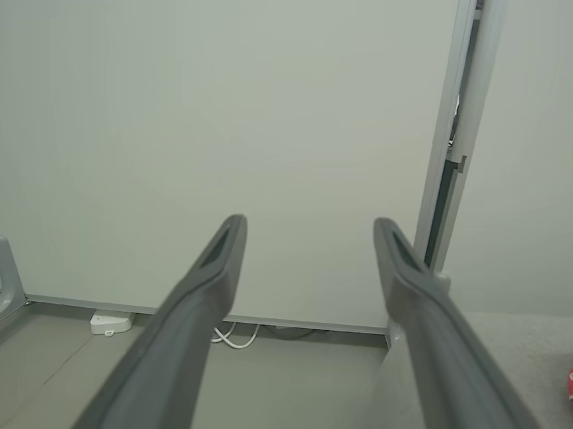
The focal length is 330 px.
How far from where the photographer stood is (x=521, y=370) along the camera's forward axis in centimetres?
29.5

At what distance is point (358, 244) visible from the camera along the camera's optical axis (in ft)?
2.21

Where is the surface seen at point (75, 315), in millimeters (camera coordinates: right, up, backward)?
(-561, -271, -895)

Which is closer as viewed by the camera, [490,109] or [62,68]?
[490,109]

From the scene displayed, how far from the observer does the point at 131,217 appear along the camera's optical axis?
0.72 m

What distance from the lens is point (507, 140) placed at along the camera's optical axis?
553mm

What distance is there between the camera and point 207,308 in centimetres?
8.0

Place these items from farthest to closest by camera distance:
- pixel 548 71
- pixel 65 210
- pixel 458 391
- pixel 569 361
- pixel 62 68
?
1. pixel 65 210
2. pixel 62 68
3. pixel 548 71
4. pixel 569 361
5. pixel 458 391

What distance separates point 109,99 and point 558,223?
91.4 cm

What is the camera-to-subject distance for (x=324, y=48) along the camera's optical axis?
0.55 m

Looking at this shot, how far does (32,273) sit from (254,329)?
1.837 feet

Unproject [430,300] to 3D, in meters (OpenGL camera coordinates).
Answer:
(0.034, -0.021, -0.074)

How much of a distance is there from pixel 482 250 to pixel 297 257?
391 mm

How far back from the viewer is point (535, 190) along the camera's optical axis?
577 millimetres

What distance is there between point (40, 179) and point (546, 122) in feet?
3.33

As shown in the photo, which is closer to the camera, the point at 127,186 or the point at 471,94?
the point at 471,94

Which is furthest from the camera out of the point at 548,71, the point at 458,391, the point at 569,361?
the point at 548,71

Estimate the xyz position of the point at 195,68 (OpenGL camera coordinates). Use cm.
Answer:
(-16.3, 26.4, -58.9)

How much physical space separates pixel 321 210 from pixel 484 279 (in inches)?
15.28

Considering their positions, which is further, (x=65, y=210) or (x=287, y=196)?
(x=65, y=210)

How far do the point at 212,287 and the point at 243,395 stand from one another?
70.2 centimetres

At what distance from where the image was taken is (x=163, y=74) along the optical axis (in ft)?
1.97

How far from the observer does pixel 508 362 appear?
0.31 metres
